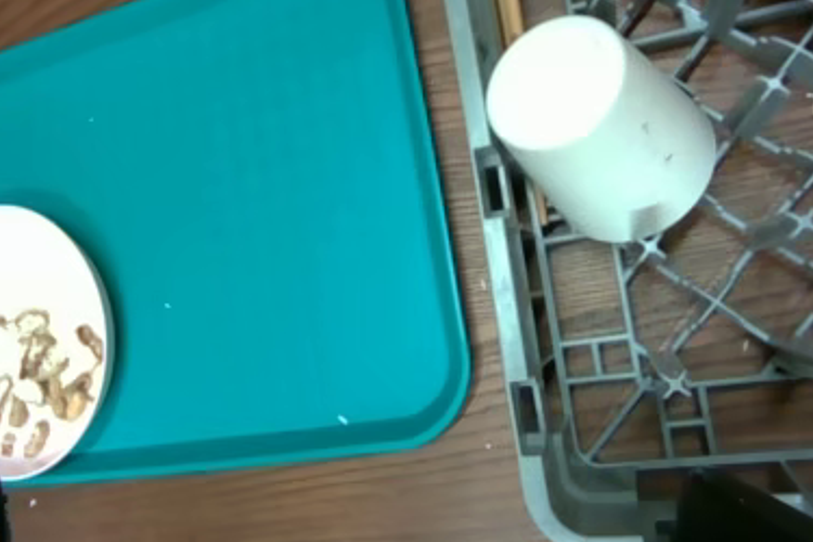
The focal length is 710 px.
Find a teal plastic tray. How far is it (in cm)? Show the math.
Location: (202, 126)
Endpoints: (129, 5), (215, 470)
Apparent size = √((215 − 129)² + (470 − 5)²) = 473 px
Real size ≈ 30.4 cm
Distance from the camera = focal length × real size ÷ apparent size = 710 × 30.4 ÷ 473 = 45.6 cm
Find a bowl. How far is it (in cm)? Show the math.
Location: (5, 269)
Endpoints: (8, 207), (8, 480)
Apparent size = 480 − 207 = 273 px
Real size ≈ 18.4 cm
Distance from the camera = focal length × real size ÷ apparent size = 710 × 18.4 ÷ 273 = 47.9 cm
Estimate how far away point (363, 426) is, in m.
0.401
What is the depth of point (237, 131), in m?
0.443
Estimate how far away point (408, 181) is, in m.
0.401
